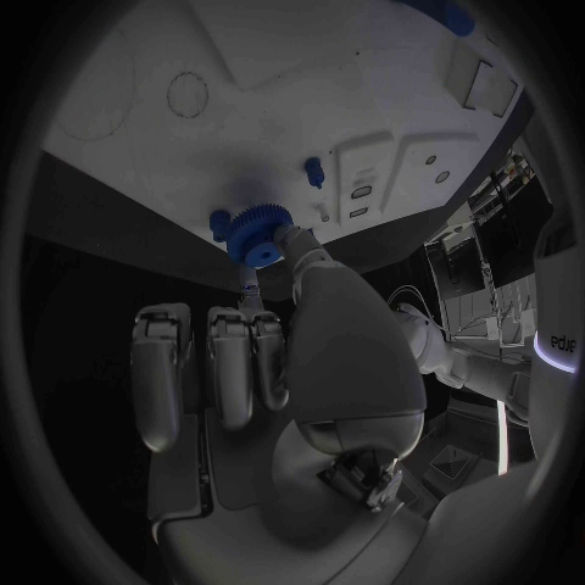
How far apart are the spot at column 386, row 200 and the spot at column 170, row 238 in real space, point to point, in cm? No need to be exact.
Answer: around 27 centimetres
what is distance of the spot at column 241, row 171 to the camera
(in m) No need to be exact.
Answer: around 0.11 metres
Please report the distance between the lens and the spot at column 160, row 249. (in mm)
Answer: around 165 millimetres
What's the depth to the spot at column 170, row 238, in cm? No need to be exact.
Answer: around 16 centimetres
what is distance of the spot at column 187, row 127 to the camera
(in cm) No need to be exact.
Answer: around 7 centimetres
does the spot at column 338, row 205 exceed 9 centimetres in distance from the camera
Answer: yes
